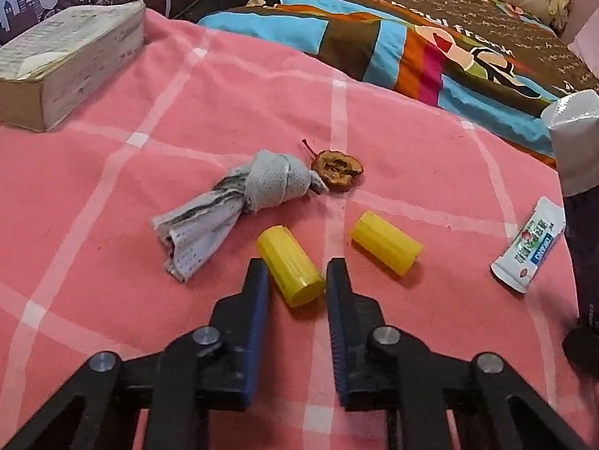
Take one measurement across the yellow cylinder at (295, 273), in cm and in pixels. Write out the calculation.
True size ≈ 3.2 cm
Edges: (269, 227), (311, 302)
Size in the image = sqrt((311 - 269)^2 + (302 - 227)^2) = 86 px
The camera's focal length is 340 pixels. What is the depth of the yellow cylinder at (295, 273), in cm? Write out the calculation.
Depth = focal length * true size / size in the image = 340 * 3.2 / 86 = 12.7 cm
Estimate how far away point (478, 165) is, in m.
0.196
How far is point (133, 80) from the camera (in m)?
0.196
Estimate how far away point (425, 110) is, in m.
0.228
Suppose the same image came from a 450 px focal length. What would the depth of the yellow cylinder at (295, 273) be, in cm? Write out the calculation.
Depth = focal length * true size / size in the image = 450 * 3.2 / 86 = 16.7 cm
